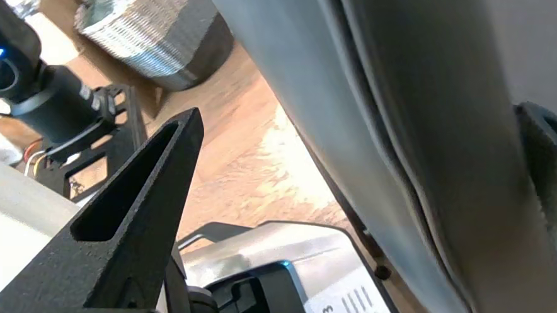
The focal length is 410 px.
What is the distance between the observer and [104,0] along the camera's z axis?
52.91 inches

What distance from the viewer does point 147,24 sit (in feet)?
4.075

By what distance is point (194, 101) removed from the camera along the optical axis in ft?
4.763

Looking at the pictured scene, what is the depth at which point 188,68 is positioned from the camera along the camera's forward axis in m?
1.398

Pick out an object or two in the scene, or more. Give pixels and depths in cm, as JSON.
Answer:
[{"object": "wicker basket", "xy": [155, 36], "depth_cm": 126.5}]

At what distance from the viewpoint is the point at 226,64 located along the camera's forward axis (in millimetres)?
1493
